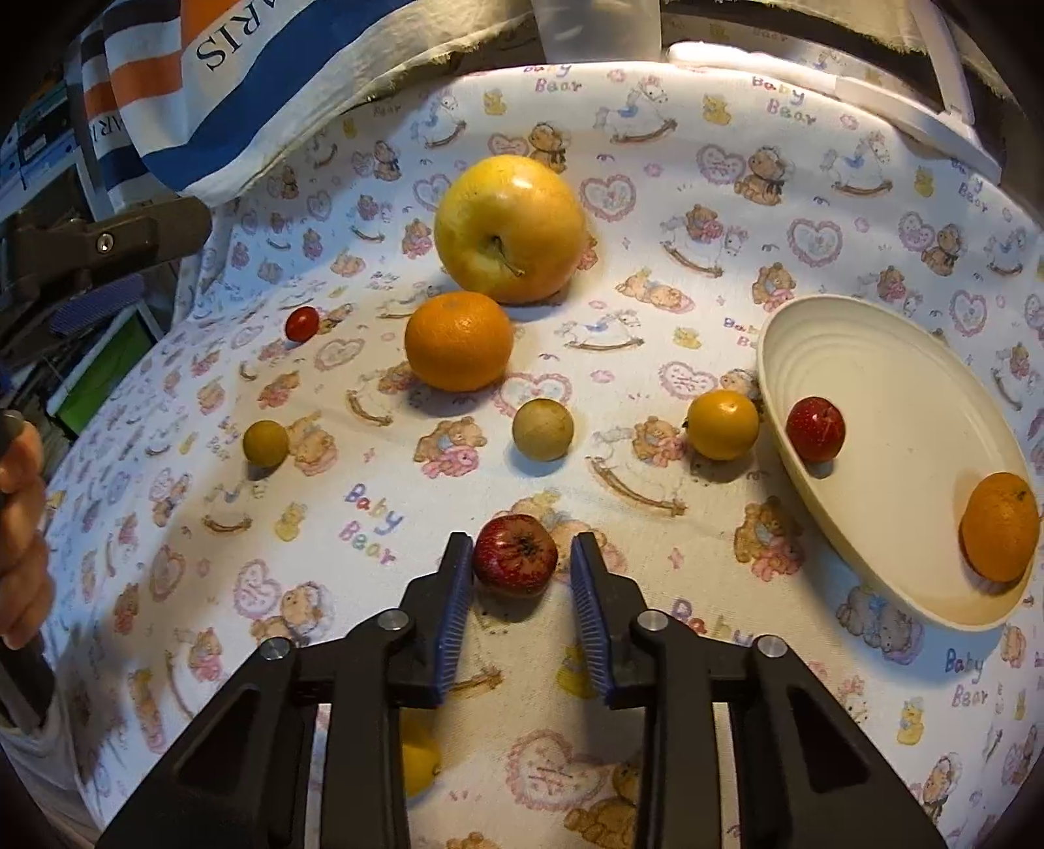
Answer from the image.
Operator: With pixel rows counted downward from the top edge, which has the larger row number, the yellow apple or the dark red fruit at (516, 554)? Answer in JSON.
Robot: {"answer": "the dark red fruit"}
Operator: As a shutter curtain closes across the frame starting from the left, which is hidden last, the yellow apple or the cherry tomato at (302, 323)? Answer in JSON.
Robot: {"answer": "the yellow apple"}
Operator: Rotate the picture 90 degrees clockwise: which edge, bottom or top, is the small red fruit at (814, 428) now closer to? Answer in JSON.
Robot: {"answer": "bottom"}
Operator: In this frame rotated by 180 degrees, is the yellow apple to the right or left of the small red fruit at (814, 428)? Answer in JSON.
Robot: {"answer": "right"}
